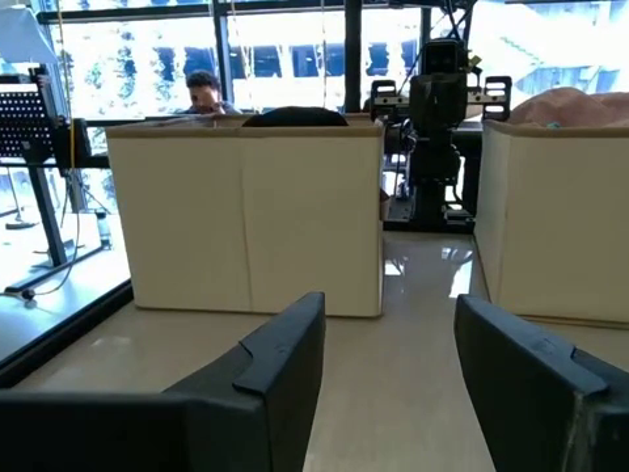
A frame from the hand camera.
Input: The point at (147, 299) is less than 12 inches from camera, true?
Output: No
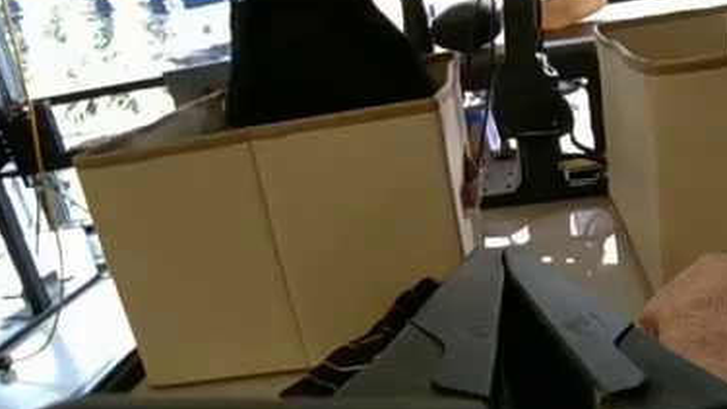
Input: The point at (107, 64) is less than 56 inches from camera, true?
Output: No
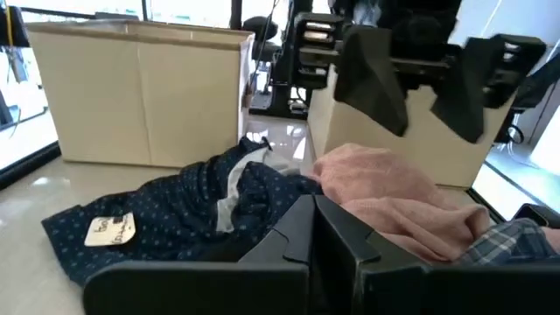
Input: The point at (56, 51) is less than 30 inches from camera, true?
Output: Yes
